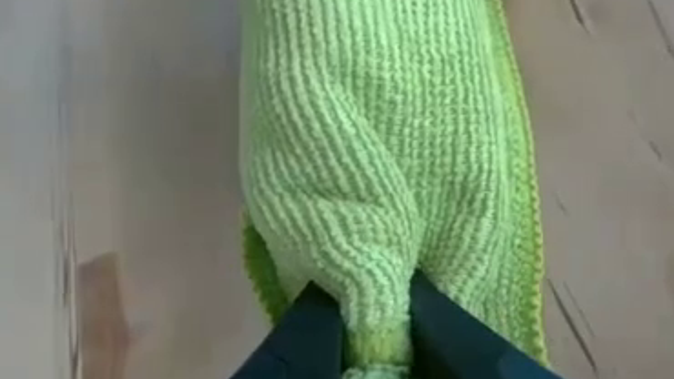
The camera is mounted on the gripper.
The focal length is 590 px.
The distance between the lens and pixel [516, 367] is 0.070 m.
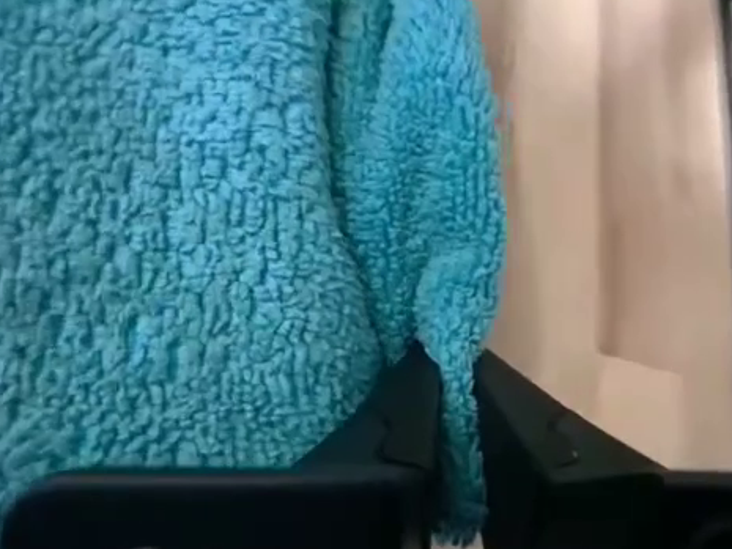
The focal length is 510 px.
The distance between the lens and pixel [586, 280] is 0.144 m.
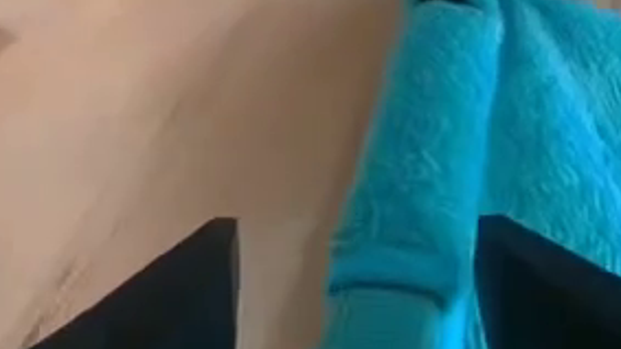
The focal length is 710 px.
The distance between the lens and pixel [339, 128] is 0.181 m.
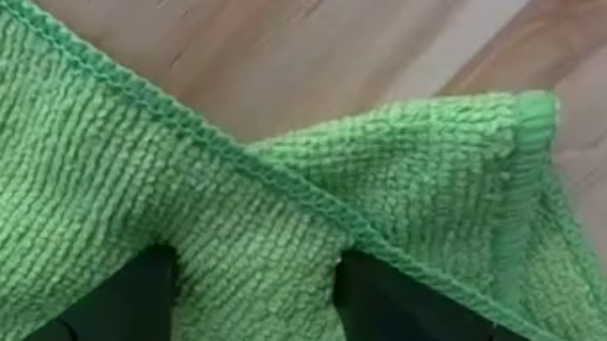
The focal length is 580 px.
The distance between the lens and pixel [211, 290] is 0.107 m.
